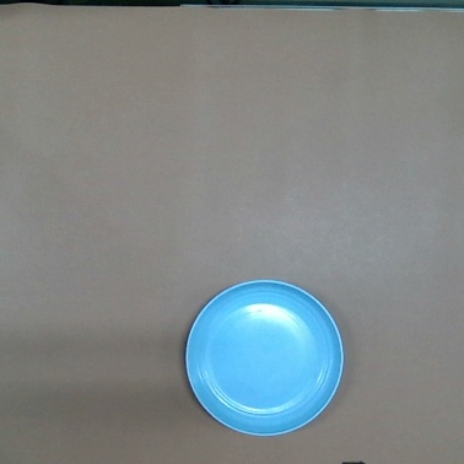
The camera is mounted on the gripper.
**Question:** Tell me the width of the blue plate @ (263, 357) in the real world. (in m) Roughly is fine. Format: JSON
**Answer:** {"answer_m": 0.20}

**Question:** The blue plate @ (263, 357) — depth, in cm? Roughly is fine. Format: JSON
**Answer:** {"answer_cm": 61}

